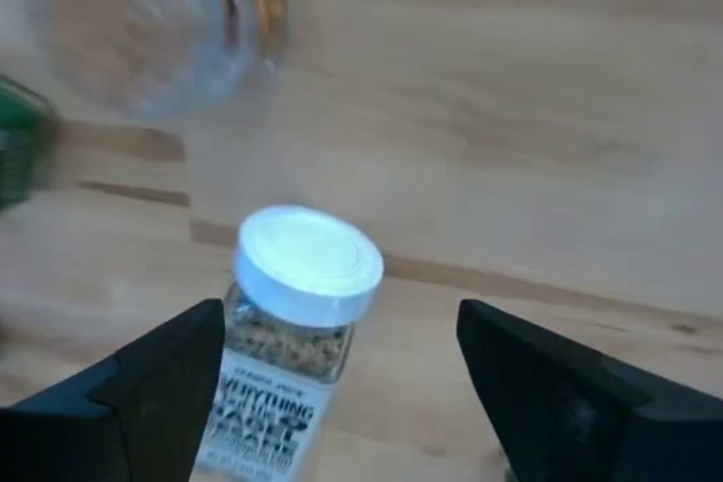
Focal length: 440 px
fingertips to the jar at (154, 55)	9.9 cm
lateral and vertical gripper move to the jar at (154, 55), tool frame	left 5.7 cm, up 6.3 cm
